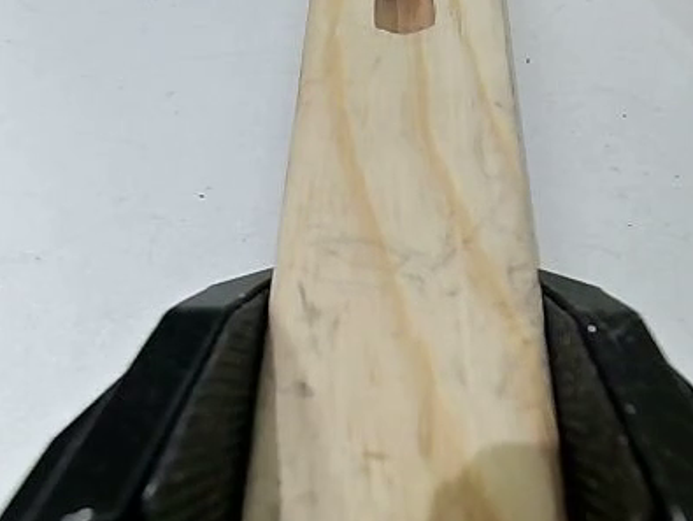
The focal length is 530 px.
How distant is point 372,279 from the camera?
0.082 m

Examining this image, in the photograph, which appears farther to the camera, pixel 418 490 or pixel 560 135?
pixel 560 135

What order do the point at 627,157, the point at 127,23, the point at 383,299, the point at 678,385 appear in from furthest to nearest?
the point at 127,23, the point at 627,157, the point at 383,299, the point at 678,385

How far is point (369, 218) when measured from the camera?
8.7cm

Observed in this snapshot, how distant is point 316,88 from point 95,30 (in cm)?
7.2

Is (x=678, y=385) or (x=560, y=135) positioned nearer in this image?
(x=678, y=385)

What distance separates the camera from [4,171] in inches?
4.84

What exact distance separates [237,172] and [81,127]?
3.8 cm

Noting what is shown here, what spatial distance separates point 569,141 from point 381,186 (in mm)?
49

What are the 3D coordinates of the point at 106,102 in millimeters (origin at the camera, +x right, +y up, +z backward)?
(-54, 36, -130)

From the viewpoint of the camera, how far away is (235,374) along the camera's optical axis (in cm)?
7.3

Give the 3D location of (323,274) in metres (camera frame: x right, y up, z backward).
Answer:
(-0.003, -0.002, -0.083)

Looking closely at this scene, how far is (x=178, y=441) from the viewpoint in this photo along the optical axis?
0.197ft

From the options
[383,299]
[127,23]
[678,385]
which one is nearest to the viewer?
[678,385]

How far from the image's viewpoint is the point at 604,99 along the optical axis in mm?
116

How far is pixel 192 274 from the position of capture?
10.5 centimetres

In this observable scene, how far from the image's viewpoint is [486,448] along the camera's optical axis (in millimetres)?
68

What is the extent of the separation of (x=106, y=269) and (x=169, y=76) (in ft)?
0.165

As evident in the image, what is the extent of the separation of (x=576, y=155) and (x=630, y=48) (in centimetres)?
4.0

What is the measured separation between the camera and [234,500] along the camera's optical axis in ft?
0.234

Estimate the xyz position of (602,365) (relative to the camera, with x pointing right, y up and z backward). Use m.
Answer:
(0.030, -0.013, -0.059)

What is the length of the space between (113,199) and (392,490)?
0.083 meters

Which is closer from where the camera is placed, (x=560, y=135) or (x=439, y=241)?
(x=439, y=241)
